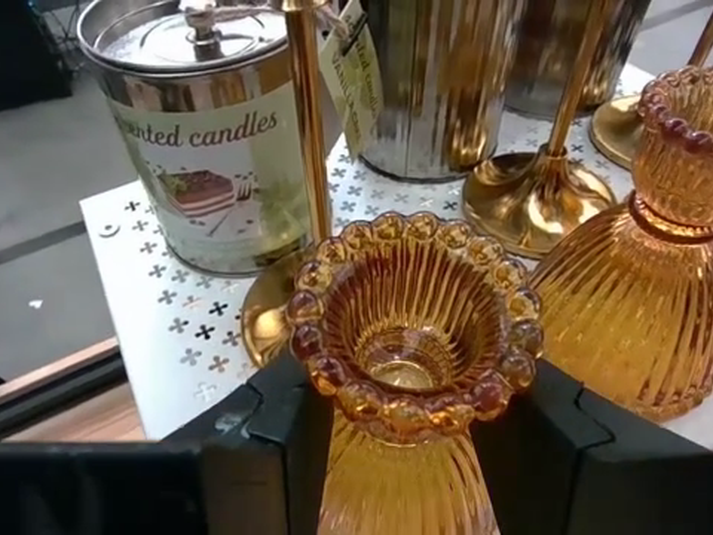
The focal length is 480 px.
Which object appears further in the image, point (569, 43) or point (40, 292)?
point (40, 292)

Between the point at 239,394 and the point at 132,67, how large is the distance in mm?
108

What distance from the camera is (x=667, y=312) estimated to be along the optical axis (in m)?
0.135

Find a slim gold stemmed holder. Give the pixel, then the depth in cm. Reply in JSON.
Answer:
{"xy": [308, 141], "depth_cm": 12.0}

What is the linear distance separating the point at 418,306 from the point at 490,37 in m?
0.139

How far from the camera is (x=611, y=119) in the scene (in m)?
0.236

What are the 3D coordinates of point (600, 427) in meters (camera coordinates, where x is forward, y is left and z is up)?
(0.062, -0.032, -0.021)

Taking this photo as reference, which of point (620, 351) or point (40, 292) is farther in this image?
point (40, 292)

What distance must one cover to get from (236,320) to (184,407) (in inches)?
1.48

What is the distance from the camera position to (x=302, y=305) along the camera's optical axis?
0.263 feet

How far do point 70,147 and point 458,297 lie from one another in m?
2.102

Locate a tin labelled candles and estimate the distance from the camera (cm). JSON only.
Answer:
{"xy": [204, 127], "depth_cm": 14.3}

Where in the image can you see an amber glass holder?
(416, 330)

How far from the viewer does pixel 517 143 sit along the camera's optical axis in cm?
25.3

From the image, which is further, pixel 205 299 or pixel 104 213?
pixel 104 213

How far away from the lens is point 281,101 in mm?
150

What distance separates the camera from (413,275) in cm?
9.0

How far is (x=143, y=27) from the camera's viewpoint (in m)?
0.163

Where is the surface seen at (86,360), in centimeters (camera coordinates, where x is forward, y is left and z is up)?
(33.8, 19.2, -6.6)

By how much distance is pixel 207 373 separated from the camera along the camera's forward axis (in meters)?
0.170
